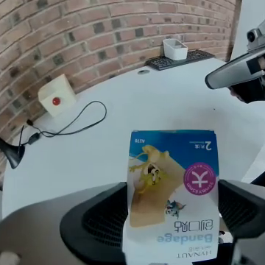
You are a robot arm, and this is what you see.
Q: How far off is point (205, 47) from whoever took this picture? Reply in plain English.
A: Point (205, 47) sits about 58.5 centimeters away.
Q: How far off is the bandage box at (172, 187) from whoever took this picture? Reply in plain English.
A: The bandage box at (172, 187) sits about 8.9 centimeters away.
Q: How far off is point (164, 174) from whoever took this picture? Reply in plain English.
A: Point (164, 174) sits about 9.4 centimeters away.
Q: How far off is point (140, 132) from whoever took this picture? Reply in plain English.
A: Point (140, 132) sits about 11.0 centimeters away.
Q: How far off is point (123, 55) from whoever took this picture? Reply in plain English.
A: Point (123, 55) sits about 48.7 centimeters away.
Q: How far off is point (120, 213) from whoever took this picture? Reply in plain English.
A: Point (120, 213) sits about 8.7 centimeters away.
Q: depth of point (93, 186)
Reply in plain English.
A: Depth: 22.3 centimeters.
Q: At what distance from the camera does point (101, 121) appear? Reply in plain English.
A: About 33.7 centimeters.
